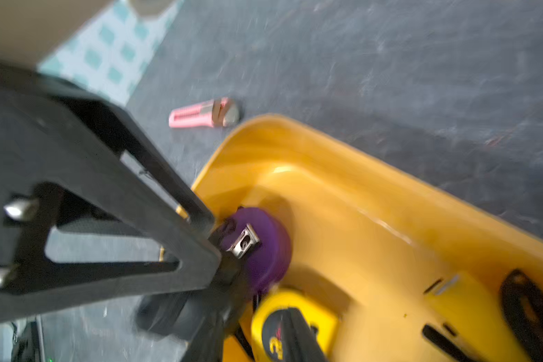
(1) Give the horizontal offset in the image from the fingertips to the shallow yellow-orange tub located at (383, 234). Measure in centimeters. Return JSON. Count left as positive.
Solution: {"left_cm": -9.9}
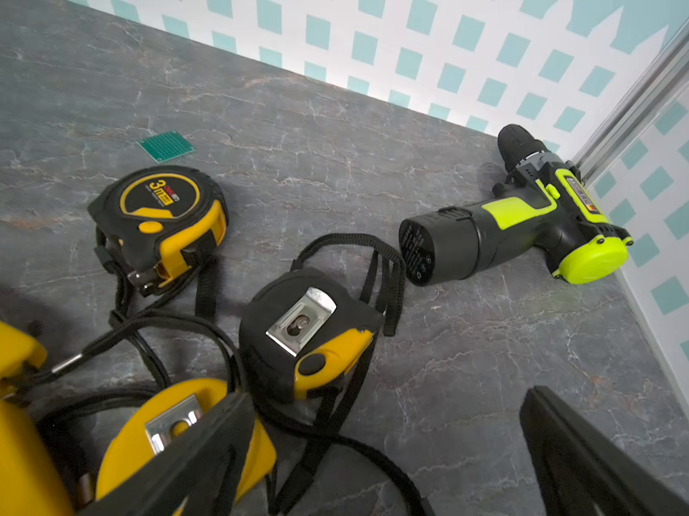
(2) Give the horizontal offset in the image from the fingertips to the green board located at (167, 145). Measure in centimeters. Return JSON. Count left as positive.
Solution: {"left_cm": 18.3}
